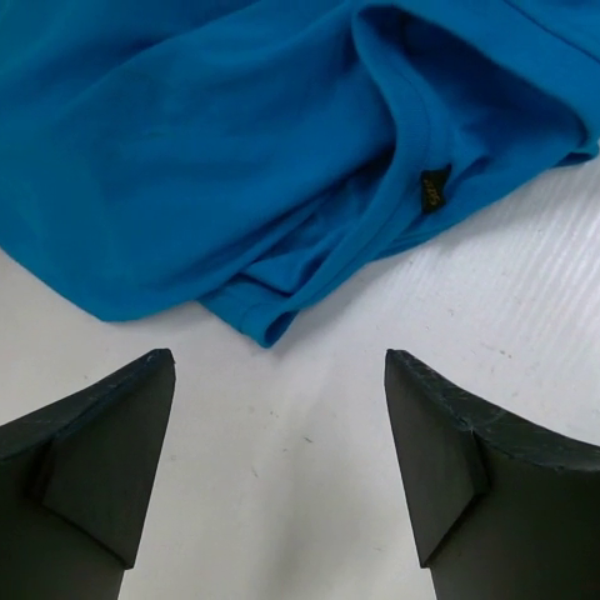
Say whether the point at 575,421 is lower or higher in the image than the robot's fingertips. Lower.
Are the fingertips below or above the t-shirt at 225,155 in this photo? Below.
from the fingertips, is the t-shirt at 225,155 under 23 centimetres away Yes.
